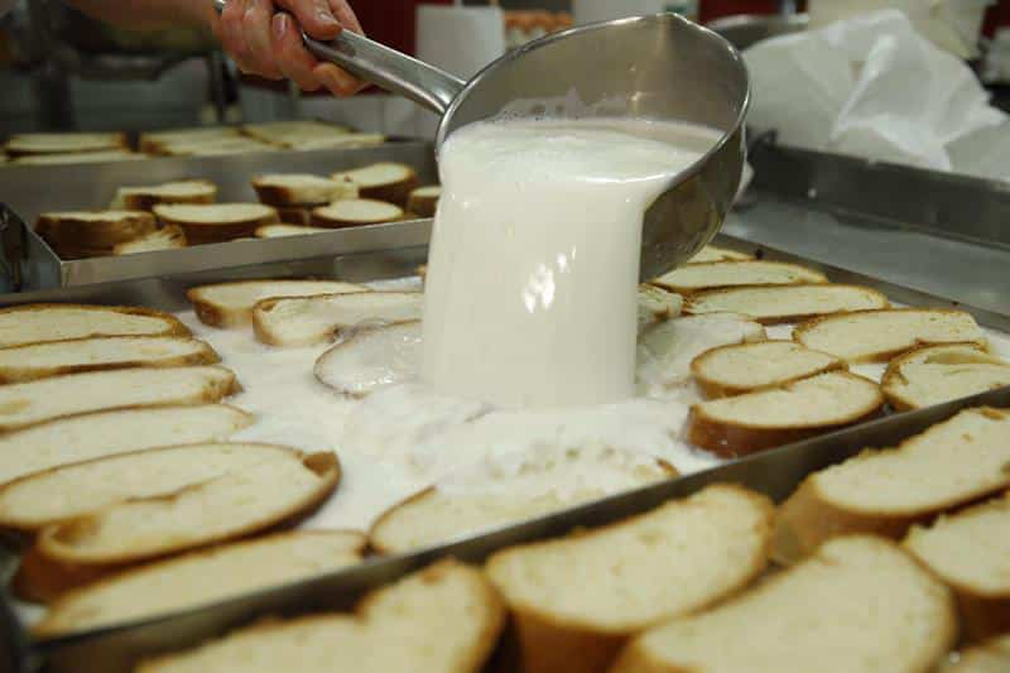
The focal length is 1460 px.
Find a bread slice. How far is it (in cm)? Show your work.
Position in the image: (202, 578)
Endpoints: (33, 629), (364, 538)
Size in pixels = √((364 - 33)² + (629 - 538)²) = 343 px
Real size ≈ 12.0 cm
Distance from the camera = focal length × real size / size in pixels = 1460 × 12.0 / 343 = 51.1 cm
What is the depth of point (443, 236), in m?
0.66
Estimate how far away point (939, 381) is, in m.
0.68
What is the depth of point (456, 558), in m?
0.51
